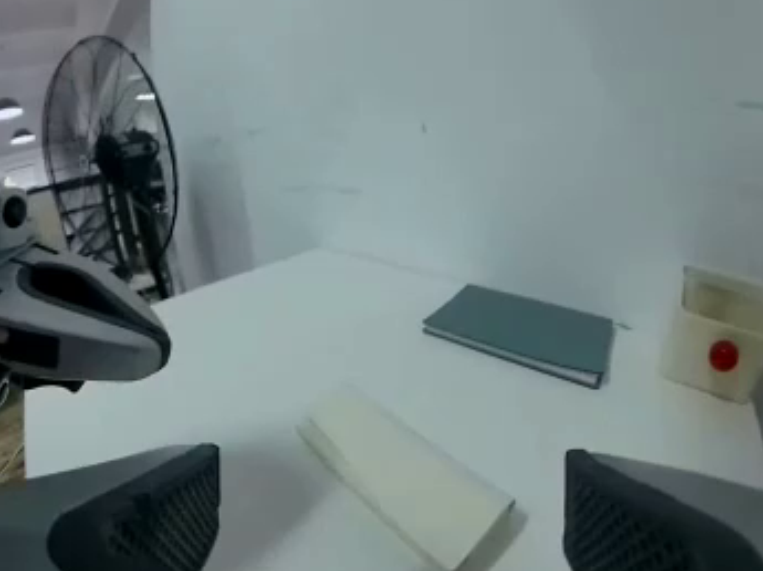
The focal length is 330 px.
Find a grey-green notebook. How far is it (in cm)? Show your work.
Position in the image: (518, 335)
Endpoints: (444, 303), (609, 356)
Apparent span = √((609 - 444)² + (356 - 303)²) = 173 px
True span ≈ 22.5 cm
Distance from the camera = focal length · true span / apparent span = 330 · 22.5 / 173 = 42.9 cm
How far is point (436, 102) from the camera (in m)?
0.511
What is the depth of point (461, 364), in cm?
37.3
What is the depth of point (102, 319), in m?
0.137
